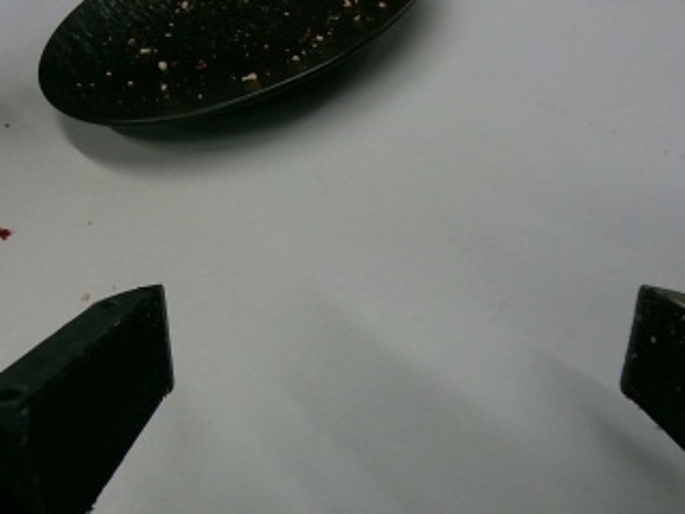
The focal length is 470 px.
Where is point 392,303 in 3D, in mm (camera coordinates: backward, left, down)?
(-138, -15, 14)

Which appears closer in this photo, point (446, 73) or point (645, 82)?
point (645, 82)

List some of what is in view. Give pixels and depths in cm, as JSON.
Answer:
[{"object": "black plate", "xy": [221, 50], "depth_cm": 23.4}]

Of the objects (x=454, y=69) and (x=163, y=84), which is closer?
(x=454, y=69)

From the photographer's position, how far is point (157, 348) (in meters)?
0.09

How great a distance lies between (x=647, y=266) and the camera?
126 millimetres

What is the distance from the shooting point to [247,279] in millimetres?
156

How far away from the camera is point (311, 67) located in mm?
182

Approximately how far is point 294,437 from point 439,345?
4.6 cm

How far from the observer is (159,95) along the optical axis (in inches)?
8.32

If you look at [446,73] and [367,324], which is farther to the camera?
[446,73]

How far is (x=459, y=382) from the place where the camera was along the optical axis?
0.12m

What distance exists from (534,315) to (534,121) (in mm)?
82

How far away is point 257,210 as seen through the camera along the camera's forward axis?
0.572 feet

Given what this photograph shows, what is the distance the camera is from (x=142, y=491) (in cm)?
12.2

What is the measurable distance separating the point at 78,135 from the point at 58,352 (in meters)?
0.21

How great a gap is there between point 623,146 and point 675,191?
0.92 inches

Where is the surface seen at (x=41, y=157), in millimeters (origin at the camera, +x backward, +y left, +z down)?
(-231, 148, -49)
